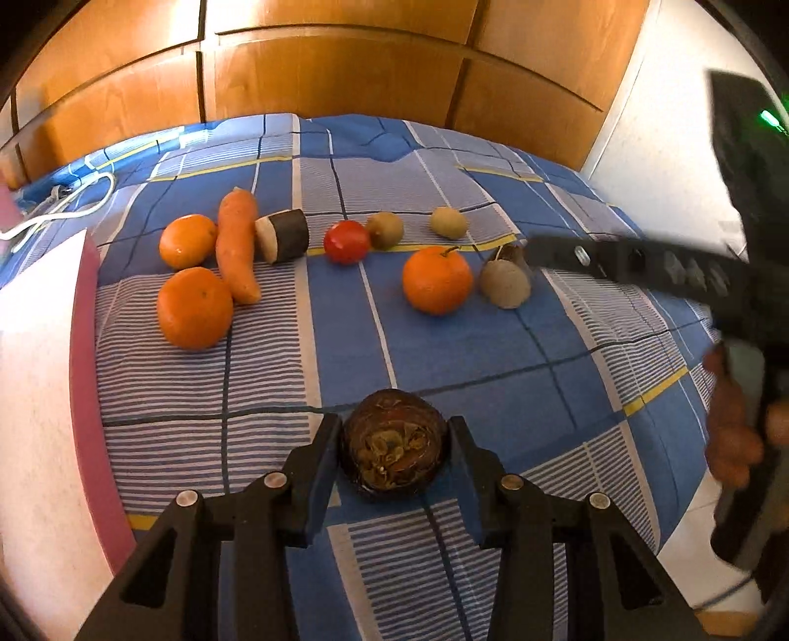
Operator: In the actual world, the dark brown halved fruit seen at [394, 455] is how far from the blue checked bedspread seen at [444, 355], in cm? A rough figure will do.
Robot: Around 7 centimetres
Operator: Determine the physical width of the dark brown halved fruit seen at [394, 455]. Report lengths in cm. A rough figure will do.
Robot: Around 4 centimetres
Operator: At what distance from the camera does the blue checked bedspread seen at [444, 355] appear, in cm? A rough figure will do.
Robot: Around 16 centimetres
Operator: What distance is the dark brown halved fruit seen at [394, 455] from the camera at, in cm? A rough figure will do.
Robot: Around 10 centimetres
